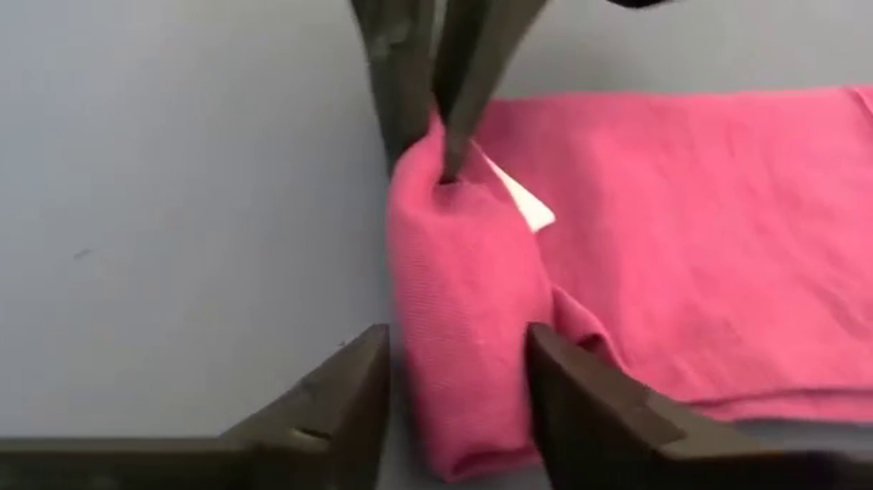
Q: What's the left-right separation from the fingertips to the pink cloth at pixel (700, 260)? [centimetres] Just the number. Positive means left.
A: -8
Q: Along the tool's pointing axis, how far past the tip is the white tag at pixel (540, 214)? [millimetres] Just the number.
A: 53
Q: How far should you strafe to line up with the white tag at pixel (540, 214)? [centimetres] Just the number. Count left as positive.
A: -3
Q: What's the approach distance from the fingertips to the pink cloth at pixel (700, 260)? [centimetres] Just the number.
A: 4
